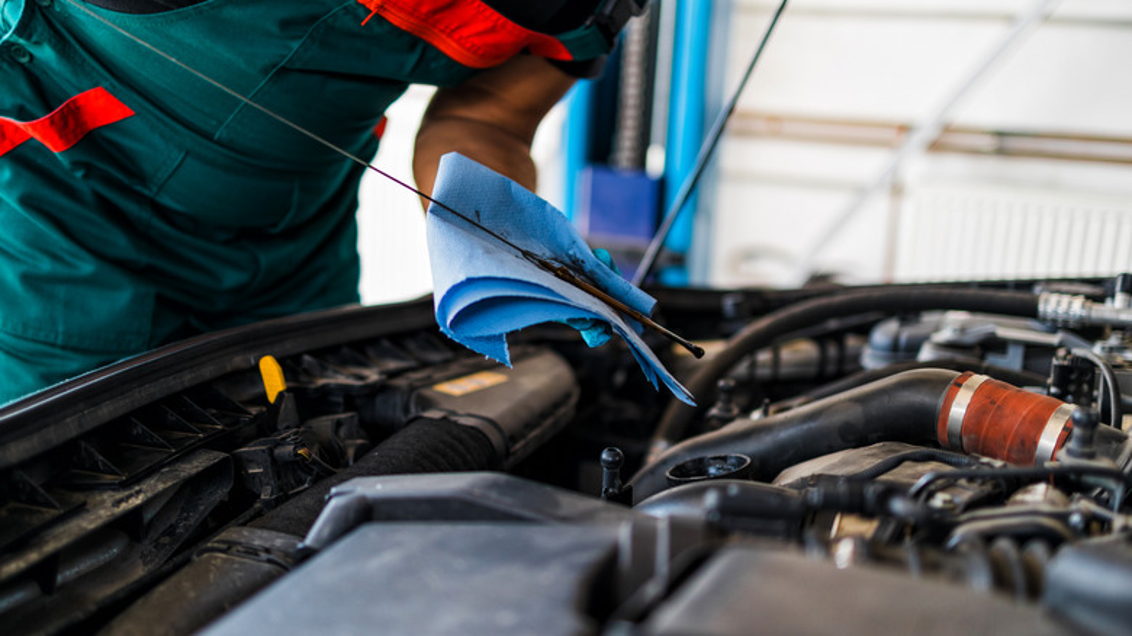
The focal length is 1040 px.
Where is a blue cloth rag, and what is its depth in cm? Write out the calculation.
Position in the image: (514, 280)
Edges: (430, 208), (691, 397)
Span in the image = sqrt((691 - 430)**2 + (397 - 208)**2) = 322 px
Actual span ~ 20.1 cm
Distance from the camera = focal length * actual span / span in the image = 1040 * 20.1 / 322 = 64.9 cm
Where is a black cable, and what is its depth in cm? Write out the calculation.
Position in the image: (1109, 384)
Edges: (1089, 349), (1121, 427)
Span in the image = sqrt((1121 - 1089)**2 + (427 - 349)**2) = 84 px
Actual span ~ 5.8 cm
Distance from the camera = focal length * actual span / span in the image = 1040 * 5.8 / 84 = 71.8 cm
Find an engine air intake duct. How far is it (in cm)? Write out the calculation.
Position in the image: (887, 421)
Edges: (630, 482), (1122, 434)
Span in the image = sqrt((1122 - 630)**2 + (482 - 434)**2) = 494 px
Actual span ~ 34.0 cm
Distance from the camera = focal length * actual span / span in the image = 1040 * 34.0 / 494 = 71.6 cm
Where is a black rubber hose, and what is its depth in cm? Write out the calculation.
Position in the image: (816, 315)
Edges: (653, 434), (1034, 295)
Span in the image = sqrt((1034 - 653)**2 + (434 - 295)**2) = 406 px
Actual span ~ 39.2 cm
Distance from the camera = focal length * actual span / span in the image = 1040 * 39.2 / 406 = 100.4 cm
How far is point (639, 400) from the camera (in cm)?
113.4
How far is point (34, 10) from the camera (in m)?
0.833
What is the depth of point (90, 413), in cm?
64.8
